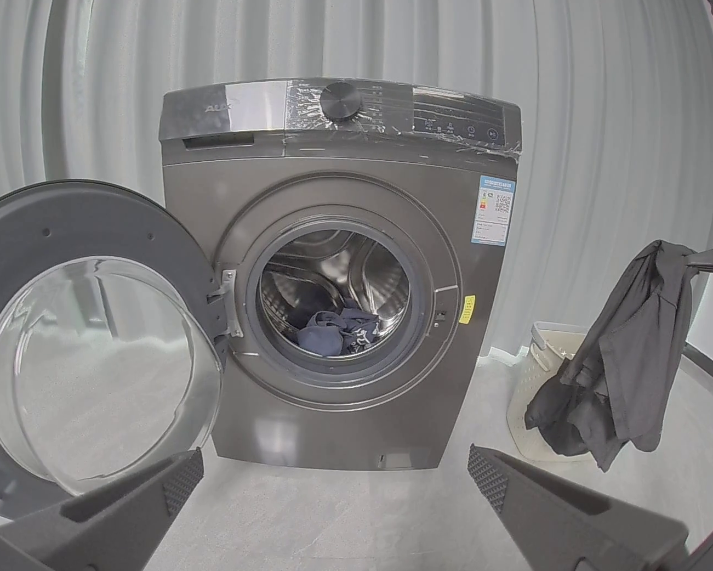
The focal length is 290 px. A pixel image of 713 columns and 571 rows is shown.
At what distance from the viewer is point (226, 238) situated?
0.456 metres

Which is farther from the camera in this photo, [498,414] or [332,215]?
[498,414]

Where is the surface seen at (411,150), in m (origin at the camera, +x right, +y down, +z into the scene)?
(0.085, -0.207, 0.415)

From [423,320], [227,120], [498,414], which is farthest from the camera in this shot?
[498,414]

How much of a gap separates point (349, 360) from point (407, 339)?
145mm

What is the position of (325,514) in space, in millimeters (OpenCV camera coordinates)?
(-63, 534, 539)

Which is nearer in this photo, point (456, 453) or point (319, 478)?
point (319, 478)

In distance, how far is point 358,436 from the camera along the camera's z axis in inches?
23.85

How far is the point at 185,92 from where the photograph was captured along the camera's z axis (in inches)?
14.28

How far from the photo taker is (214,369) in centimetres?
34.5

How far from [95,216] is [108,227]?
0.021 metres

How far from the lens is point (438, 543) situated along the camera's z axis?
18.89 inches

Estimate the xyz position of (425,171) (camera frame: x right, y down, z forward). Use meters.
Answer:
(0.108, -0.178, 0.428)

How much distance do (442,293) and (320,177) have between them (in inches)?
11.30

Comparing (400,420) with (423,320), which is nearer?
(423,320)

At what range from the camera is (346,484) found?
62.4cm

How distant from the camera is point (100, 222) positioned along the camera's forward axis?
239 millimetres

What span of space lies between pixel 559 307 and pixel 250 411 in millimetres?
1366

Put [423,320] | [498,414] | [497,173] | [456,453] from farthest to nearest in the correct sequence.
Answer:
[498,414], [456,453], [423,320], [497,173]

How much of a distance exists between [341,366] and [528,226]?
101.2 cm

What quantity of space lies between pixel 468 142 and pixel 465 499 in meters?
0.793

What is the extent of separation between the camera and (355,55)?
80.4cm

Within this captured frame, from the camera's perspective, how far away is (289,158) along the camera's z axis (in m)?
0.411
